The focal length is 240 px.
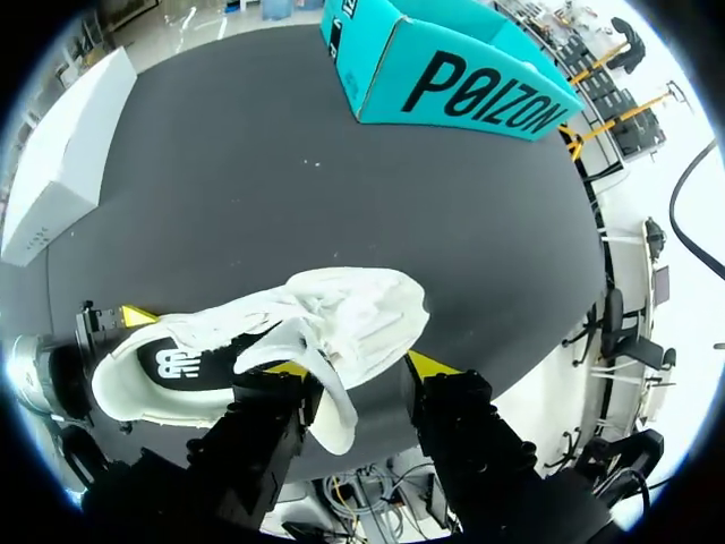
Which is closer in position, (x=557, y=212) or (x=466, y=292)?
(x=466, y=292)

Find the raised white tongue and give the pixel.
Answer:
[333, 424]

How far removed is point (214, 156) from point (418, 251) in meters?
0.26

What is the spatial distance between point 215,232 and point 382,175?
7.54 inches

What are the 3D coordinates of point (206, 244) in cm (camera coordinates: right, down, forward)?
(-16.0, -2.3, 20.5)

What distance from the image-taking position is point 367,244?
0.806 feet

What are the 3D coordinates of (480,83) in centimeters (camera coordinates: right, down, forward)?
(13.8, -21.9, 19.8)

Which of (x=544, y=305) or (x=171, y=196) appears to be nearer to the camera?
(x=171, y=196)

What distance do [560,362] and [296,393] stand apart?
2140mm

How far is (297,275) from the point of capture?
0.21m

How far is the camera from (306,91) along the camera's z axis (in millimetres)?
249

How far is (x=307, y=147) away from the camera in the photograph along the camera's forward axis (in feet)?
0.79

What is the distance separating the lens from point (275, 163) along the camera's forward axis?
231mm

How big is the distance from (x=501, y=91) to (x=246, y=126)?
324 millimetres

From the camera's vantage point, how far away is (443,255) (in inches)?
10.51

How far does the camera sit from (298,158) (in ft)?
0.78

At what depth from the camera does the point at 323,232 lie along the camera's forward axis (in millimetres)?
236

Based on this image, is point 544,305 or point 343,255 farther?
point 544,305
